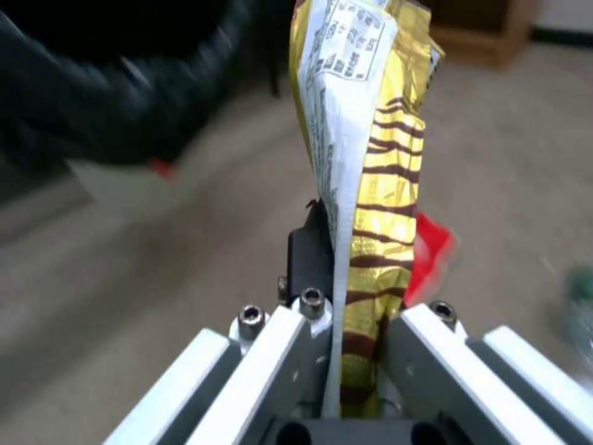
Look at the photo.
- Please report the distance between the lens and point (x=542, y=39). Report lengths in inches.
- 48.3 inches.
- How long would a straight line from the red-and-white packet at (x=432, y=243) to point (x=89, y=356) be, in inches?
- 20.6 inches.
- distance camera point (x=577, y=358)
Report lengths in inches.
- 14.3 inches.
